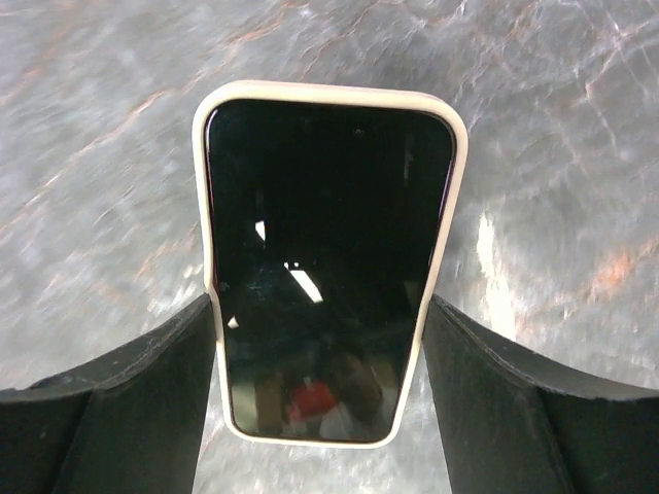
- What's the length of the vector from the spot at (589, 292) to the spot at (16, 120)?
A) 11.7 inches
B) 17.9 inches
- A)
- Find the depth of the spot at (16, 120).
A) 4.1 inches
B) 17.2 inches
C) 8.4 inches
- C)
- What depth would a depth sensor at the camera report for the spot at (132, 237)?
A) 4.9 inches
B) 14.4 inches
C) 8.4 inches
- C)
